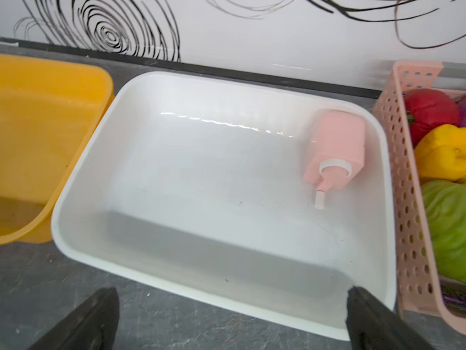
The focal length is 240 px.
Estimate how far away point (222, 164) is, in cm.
35.2
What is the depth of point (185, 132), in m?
0.38
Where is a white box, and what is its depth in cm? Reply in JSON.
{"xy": [59, 224], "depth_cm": 25.3}
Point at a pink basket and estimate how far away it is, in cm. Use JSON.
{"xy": [415, 247], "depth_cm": 23.8}
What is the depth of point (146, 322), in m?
0.27
